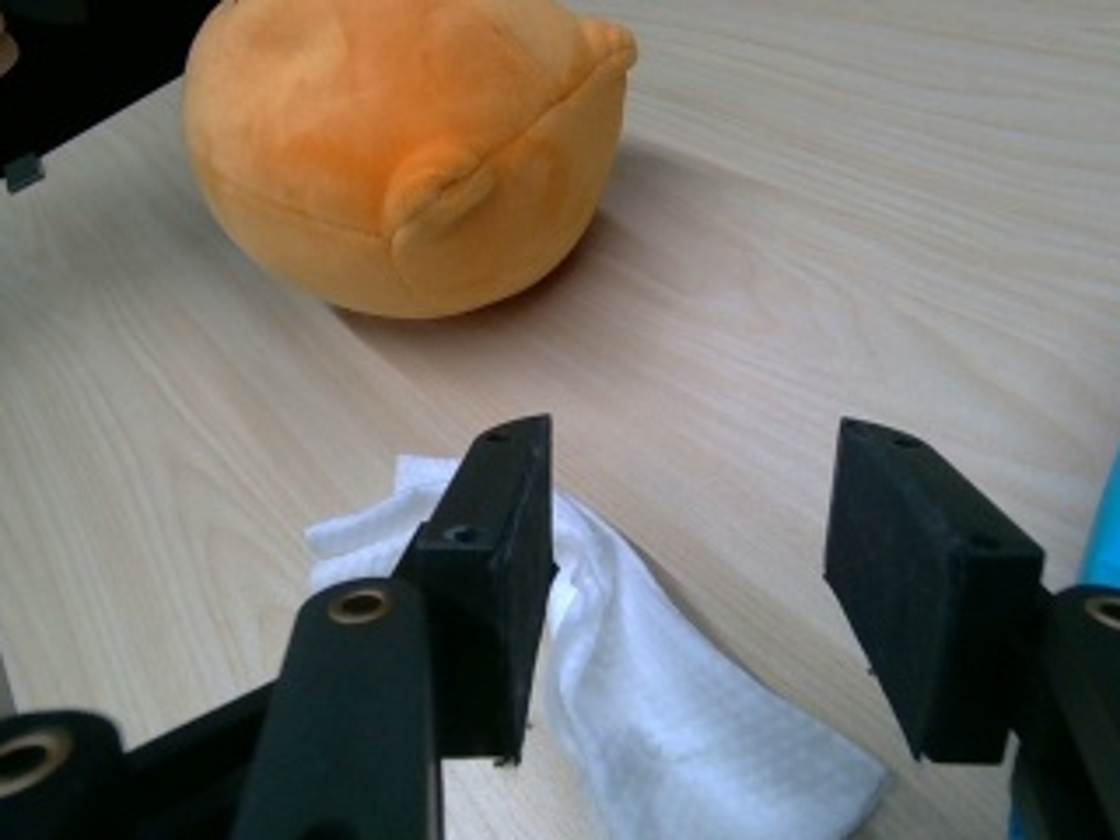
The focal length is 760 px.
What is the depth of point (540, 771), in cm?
16.8
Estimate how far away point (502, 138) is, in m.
0.207
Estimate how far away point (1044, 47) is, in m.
0.289
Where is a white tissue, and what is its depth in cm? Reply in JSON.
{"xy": [708, 761], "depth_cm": 14.9}
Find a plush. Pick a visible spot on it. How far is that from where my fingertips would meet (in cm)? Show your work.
Where the fingertips would meet: pixel (679, 464), depth ≈ 11.2 cm
Plush: pixel (400, 124), depth ≈ 20.1 cm
Forward = object depth - fingertip depth = 20.1 - 11.2 = 8.9 cm
Right of the fingertips ≈ -6.6 cm
Down from the fingertips ≈ -8.5 cm
Distance = sqrt(forward^2 + right^2 + down^2) = sqrt(8.9^2 + (-6.6)^2 + (-8.5)^2) = 14.0 cm
